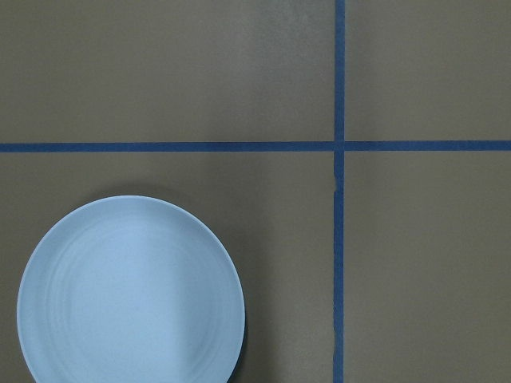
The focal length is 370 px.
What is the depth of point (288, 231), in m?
0.375
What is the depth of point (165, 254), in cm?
38.1
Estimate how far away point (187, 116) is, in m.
0.389
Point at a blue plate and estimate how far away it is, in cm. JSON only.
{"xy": [132, 290], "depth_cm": 38.2}
